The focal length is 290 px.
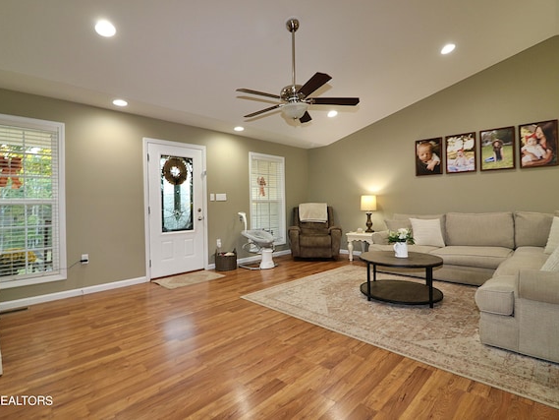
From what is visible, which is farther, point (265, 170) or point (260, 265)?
point (265, 170)

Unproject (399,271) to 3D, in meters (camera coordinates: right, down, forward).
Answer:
(1.83, 0.94, 4.41)

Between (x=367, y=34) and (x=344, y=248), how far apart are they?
13.3 feet

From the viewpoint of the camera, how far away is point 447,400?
5.43 feet

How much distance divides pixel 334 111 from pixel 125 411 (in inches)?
190

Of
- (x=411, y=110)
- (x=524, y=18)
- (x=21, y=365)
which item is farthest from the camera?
(x=411, y=110)

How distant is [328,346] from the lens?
231 cm

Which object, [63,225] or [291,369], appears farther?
[63,225]

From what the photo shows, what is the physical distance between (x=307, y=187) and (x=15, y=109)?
5.23 m

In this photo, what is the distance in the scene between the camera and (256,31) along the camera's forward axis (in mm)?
3032

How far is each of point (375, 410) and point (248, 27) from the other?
3387mm

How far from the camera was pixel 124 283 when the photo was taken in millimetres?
4086

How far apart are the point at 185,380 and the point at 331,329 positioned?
130 cm

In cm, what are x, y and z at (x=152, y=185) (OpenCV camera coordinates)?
(-192, -37, 438)

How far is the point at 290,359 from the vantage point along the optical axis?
83.8 inches

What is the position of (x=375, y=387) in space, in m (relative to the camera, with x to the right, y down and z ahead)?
(0.60, 1.10, 1.80)

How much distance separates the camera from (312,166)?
22.5 feet

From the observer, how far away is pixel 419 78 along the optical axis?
442cm

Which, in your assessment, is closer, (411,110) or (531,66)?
(531,66)

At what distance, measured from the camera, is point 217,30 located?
2928 mm

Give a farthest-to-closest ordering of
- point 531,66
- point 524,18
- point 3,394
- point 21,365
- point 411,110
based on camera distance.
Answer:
point 411,110, point 531,66, point 524,18, point 21,365, point 3,394

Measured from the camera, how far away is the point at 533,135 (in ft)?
13.5

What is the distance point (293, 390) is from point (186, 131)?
13.8 ft
